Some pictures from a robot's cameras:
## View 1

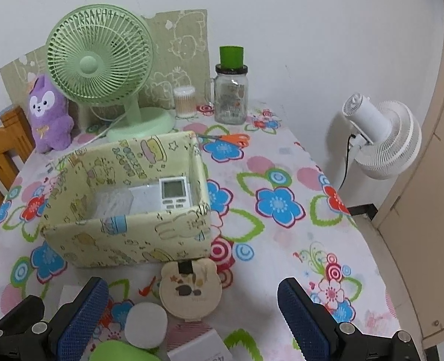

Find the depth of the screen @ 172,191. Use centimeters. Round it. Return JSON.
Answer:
{"value_cm": 33}
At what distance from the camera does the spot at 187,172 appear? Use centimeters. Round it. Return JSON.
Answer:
{"value_cm": 36}
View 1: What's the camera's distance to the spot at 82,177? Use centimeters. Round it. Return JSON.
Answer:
{"value_cm": 31}
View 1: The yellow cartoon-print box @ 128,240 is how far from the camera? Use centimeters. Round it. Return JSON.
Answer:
{"value_cm": 22}
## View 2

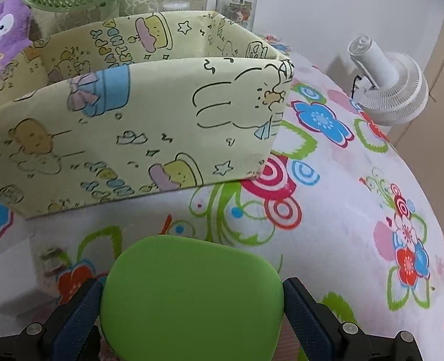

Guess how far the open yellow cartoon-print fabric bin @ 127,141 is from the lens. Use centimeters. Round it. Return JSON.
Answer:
{"value_cm": 11}
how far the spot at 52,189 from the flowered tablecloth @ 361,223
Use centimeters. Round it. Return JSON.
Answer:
{"value_cm": 24}
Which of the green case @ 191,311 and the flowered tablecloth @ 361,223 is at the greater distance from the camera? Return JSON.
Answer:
{"value": "flowered tablecloth"}
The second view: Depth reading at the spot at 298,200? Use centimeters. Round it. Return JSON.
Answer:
{"value_cm": 17}
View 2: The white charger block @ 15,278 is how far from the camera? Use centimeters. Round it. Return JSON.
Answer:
{"value_cm": 8}
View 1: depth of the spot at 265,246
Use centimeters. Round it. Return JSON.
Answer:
{"value_cm": 29}
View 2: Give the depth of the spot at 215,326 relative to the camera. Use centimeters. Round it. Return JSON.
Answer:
{"value_cm": 9}
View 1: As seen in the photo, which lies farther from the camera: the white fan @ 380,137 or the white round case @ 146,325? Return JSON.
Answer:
{"value": "white fan"}
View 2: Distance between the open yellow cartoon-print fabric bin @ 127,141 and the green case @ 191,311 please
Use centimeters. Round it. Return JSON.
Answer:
{"value_cm": 9}
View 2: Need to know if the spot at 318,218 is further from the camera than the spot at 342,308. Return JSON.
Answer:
{"value": true}
